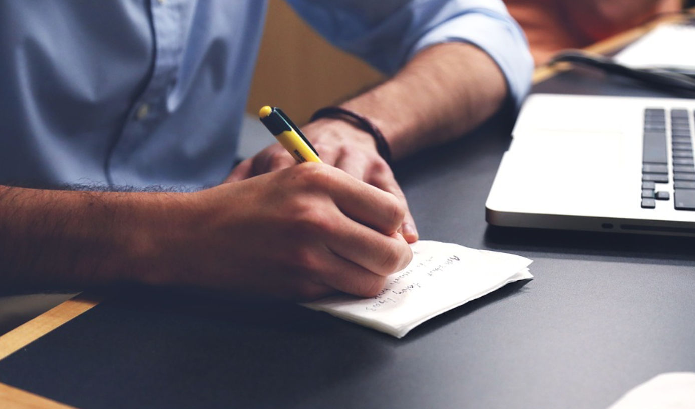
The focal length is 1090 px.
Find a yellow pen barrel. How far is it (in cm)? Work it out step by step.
Position in the image: (297, 147)
Opposite edges: (280, 134), (321, 162)
Span in pixels = √((321 - 280)² + (162 - 134)²) = 50 px
Physical span ≈ 3.3 cm
Depth = focal length · physical span / span in pixels = 1090 · 3.3 / 50 = 71.9 cm
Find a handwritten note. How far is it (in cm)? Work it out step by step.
Position in the image: (429, 286)
Opposite edges: (304, 305), (528, 259)
Span in pixels = √((528 - 304)² + (305 - 259)²) = 229 px
Physical span ≈ 14.3 cm
Depth = focal length · physical span / span in pixels = 1090 · 14.3 / 229 = 68.1 cm
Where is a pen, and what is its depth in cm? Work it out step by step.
Position in the image: (288, 135)
Opposite edges: (262, 107), (318, 162)
Span in pixels = √((318 - 262)² + (162 - 107)²) = 78 px
Physical span ≈ 5.1 cm
Depth = focal length · physical span / span in pixels = 1090 · 5.1 / 78 = 71.3 cm
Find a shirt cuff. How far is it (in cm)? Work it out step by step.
Position in the image: (491, 44)
Opposite edges: (444, 23), (532, 70)
Span in pixels = √((532 - 444)² + (70 - 23)²) = 100 px
Physical span ≈ 9.8 cm
Depth = focal length · physical span / span in pixels = 1090 · 9.8 / 100 = 106.8 cm
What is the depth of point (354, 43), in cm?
122.2
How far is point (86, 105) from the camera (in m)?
0.95
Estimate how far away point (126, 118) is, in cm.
98.9
